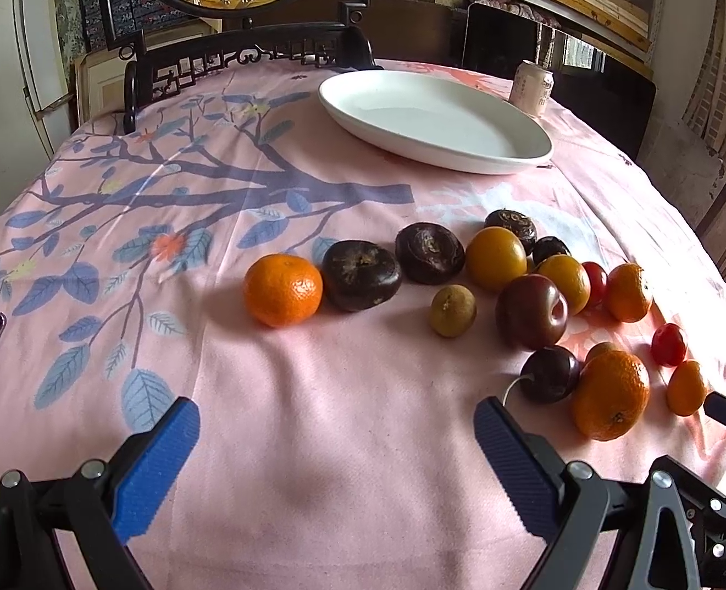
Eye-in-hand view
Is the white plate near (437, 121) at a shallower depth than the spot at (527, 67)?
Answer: yes
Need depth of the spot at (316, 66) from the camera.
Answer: approximately 46.2cm
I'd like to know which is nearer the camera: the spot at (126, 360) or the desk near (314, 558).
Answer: the desk near (314, 558)
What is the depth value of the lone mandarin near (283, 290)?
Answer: approximately 14.7cm
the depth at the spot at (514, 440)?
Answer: approximately 8.3cm
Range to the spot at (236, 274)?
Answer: approximately 18.1cm
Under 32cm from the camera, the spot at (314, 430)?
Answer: yes
